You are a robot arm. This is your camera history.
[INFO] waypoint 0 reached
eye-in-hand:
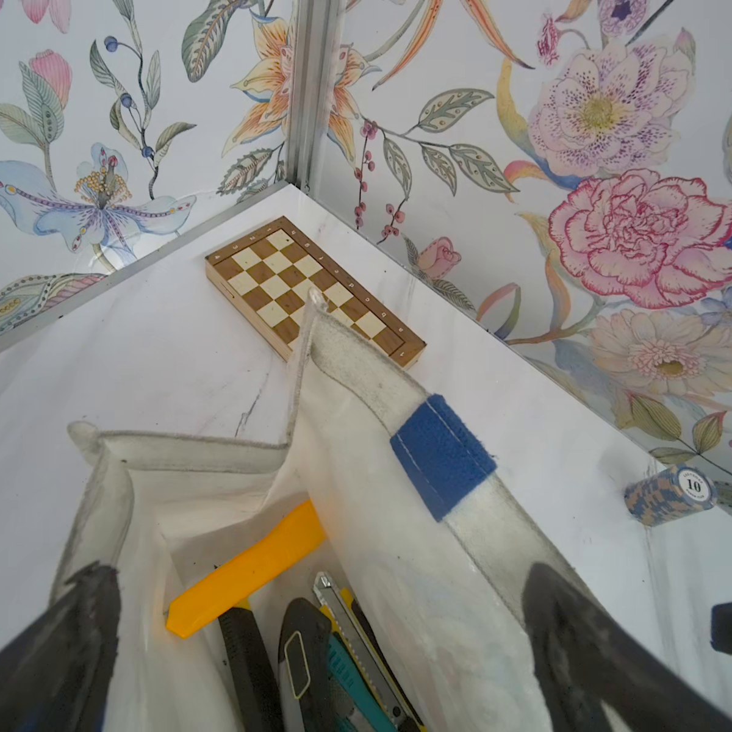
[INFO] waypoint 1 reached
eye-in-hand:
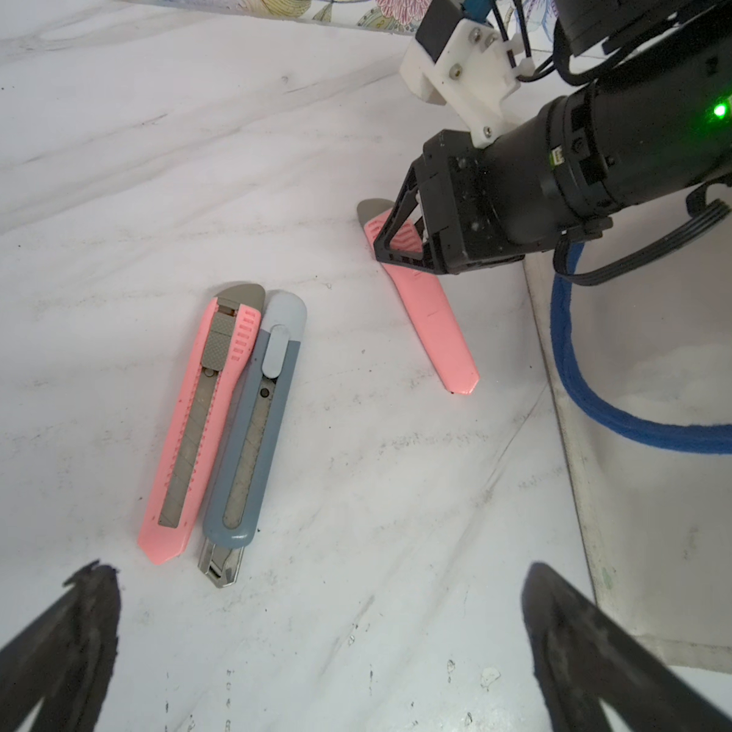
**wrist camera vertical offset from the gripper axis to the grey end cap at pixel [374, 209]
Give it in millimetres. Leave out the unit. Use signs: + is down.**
-37

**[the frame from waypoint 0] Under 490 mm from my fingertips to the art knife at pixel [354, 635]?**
Yes.

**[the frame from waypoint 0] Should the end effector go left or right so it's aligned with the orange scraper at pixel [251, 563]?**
left

